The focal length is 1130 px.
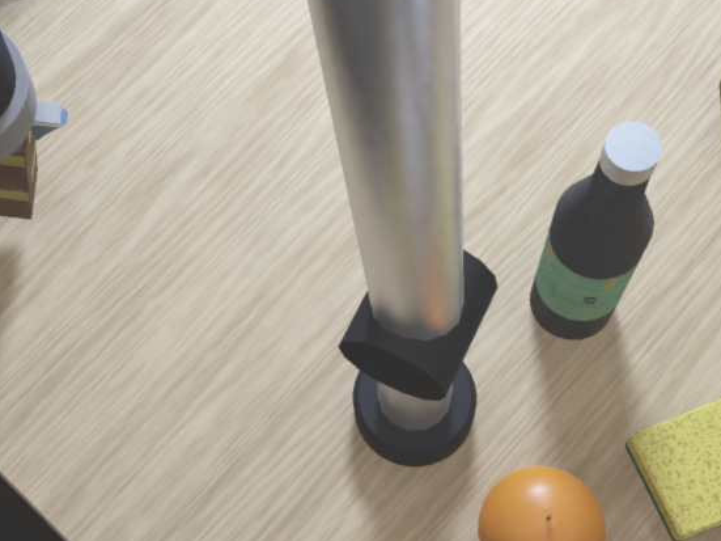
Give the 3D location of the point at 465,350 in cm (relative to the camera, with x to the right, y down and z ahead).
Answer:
(5.6, 4.3, 60.8)

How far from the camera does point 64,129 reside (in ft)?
2.924

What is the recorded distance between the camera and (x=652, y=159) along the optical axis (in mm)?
606

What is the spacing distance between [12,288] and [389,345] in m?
0.380

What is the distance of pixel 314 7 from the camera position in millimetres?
349

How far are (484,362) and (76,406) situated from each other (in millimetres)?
295

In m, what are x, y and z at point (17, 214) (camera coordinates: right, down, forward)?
(-0.249, -0.041, 0.809)

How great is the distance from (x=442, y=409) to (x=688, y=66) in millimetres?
359

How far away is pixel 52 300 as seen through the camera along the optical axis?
0.835 metres

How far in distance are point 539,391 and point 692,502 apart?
0.125 metres

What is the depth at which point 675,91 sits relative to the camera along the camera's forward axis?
886mm

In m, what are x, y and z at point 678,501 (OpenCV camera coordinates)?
(0.207, 0.150, 0.741)

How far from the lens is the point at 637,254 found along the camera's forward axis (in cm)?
68.5

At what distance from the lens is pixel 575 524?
0.690 meters

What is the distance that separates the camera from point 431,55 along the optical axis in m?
0.362

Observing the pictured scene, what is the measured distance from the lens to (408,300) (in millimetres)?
536
